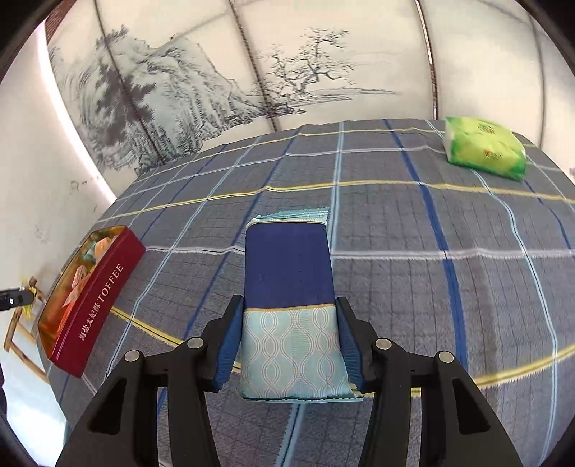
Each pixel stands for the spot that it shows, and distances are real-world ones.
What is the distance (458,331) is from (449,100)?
63.0 centimetres

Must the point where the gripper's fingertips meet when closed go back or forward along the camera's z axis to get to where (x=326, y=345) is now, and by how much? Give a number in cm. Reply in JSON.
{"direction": "back", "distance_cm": 2.9}

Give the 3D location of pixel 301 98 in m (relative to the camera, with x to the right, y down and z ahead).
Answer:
(0.039, -0.420, 0.540)

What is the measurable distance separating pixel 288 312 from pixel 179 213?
299 millimetres

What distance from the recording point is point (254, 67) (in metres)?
0.490

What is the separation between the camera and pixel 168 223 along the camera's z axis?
0.326 m

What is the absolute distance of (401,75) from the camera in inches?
15.82

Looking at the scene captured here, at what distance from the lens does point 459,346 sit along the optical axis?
103 mm

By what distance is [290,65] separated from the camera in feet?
1.544

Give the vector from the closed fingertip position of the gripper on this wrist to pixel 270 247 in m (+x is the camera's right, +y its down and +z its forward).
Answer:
(-0.012, -0.034, 0.004)

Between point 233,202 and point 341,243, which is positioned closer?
point 341,243

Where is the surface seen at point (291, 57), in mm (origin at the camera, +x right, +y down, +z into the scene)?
(10, -513, 449)

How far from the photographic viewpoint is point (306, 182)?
288mm

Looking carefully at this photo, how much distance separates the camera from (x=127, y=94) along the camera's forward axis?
0.528m

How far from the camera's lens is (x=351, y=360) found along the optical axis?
79mm

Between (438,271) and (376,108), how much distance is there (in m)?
0.542

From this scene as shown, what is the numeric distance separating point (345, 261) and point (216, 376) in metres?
0.142

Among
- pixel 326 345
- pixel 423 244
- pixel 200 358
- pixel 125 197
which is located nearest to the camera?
pixel 200 358

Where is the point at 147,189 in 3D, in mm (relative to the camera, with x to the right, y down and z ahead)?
(-398, -155, 524)

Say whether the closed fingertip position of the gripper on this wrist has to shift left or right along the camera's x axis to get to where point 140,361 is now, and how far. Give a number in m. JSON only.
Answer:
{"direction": "left", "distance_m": 0.055}

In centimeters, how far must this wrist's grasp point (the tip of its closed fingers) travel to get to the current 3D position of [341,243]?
9.1

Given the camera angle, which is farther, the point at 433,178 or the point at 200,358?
the point at 433,178

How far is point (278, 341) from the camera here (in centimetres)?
10.1

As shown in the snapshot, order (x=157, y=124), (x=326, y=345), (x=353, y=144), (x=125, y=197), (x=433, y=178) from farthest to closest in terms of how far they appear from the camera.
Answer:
(x=157, y=124) > (x=125, y=197) > (x=353, y=144) > (x=433, y=178) > (x=326, y=345)

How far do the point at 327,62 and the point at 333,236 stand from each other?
53.6 cm

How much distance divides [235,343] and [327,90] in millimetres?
639
